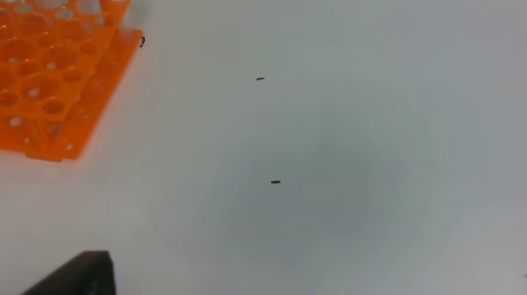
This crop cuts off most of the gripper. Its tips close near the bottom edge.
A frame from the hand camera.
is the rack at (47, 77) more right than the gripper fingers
no
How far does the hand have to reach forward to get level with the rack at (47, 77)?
Along the tool axis, the rack at (47, 77) sits beyond the tool tip by 34.3 cm.
